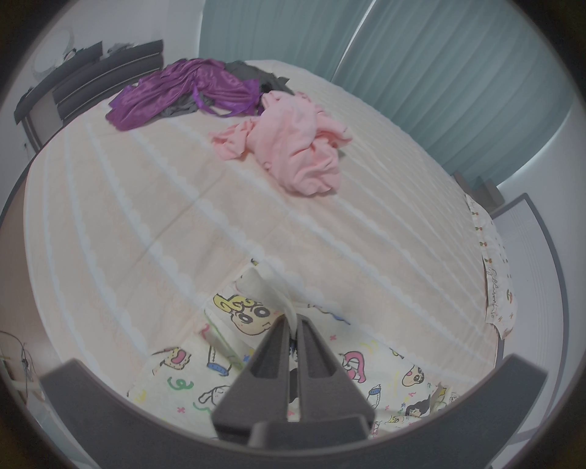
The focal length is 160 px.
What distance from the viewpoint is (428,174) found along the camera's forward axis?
53.0 centimetres

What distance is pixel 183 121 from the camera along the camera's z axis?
242mm

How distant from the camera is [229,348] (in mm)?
117

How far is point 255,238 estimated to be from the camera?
0.187 m

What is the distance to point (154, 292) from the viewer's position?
12.6cm

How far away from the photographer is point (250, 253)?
177mm

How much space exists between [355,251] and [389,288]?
0.266 feet

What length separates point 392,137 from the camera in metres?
0.561

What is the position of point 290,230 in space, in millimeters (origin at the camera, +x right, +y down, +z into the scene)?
(-2, -5, 205)

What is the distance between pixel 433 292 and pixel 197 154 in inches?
19.77

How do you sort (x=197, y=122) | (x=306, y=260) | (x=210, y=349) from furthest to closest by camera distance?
(x=197, y=122), (x=306, y=260), (x=210, y=349)

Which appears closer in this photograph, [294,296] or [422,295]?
[294,296]

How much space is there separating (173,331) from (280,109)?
0.310 metres

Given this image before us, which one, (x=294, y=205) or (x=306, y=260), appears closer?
(x=306, y=260)

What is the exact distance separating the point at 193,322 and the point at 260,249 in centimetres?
10.7

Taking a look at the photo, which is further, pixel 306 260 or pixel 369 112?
pixel 369 112

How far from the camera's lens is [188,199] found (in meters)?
0.181

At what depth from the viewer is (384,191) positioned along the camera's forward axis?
0.318 metres

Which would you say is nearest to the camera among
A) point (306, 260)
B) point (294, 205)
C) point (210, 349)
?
point (210, 349)

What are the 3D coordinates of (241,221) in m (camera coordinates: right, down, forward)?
(-0.062, -0.016, 0.190)

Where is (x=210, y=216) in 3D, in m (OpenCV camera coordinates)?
(-0.101, -0.022, 0.181)

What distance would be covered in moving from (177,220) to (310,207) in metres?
0.180

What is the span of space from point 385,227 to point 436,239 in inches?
8.31
